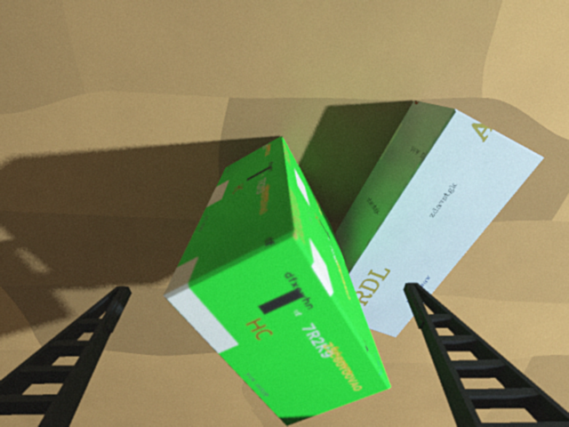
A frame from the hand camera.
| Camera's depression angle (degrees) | 64 degrees |
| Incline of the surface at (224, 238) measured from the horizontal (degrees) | 90 degrees |
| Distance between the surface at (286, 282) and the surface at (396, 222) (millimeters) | 82 millimeters |
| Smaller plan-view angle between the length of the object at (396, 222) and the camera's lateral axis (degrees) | 65 degrees |
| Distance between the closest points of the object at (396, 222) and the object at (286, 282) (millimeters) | 5 millimeters |
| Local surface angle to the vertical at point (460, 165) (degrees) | 90 degrees |
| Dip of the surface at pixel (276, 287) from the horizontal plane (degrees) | 0 degrees |
